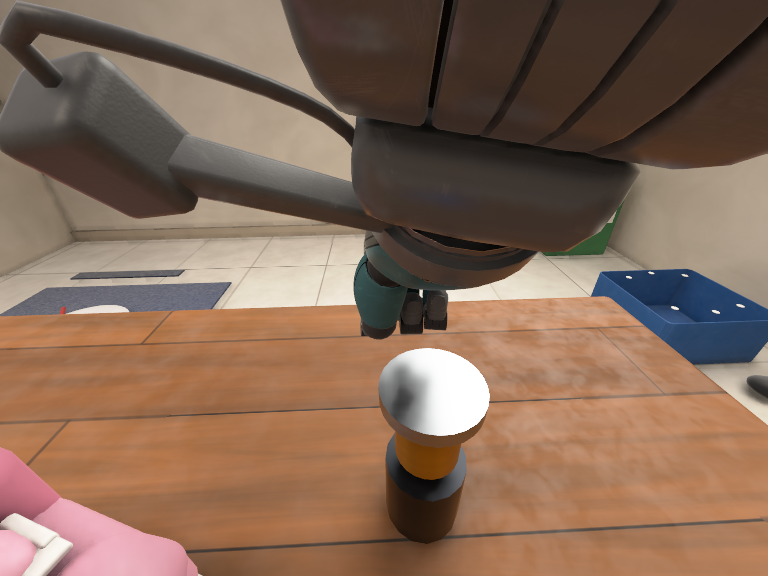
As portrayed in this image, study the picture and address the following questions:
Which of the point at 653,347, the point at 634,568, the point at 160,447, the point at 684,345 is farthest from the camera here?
the point at 684,345

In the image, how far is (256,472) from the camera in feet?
1.06

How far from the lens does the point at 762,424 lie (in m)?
0.36

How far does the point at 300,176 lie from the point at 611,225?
301.6 centimetres

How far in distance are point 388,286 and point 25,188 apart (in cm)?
389.9

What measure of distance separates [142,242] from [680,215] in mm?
4375

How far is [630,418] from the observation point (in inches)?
14.70

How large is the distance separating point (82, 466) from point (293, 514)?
0.24m

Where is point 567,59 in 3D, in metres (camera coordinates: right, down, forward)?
(0.020, -0.025, 0.034)

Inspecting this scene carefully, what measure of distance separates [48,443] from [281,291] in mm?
1815

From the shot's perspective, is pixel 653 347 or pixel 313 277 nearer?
pixel 653 347

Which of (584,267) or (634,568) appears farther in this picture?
(584,267)

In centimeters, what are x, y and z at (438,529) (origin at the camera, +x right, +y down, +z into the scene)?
(4.6, 20.3, 25.9)

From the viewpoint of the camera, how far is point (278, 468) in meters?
0.33

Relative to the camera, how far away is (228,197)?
0.07 meters

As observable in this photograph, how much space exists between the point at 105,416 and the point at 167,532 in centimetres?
19.4

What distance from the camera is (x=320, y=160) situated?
106.95 inches

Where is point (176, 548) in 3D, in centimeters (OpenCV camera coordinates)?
(-13.5, 17.0, 20.1)

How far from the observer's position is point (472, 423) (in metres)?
0.19

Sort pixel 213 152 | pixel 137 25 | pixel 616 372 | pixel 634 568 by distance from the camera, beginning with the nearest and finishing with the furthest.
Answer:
pixel 213 152 < pixel 634 568 < pixel 616 372 < pixel 137 25

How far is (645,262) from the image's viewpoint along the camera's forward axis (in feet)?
7.72

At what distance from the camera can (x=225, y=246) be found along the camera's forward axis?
9.264ft

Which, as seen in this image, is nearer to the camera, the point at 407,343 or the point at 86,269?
the point at 407,343
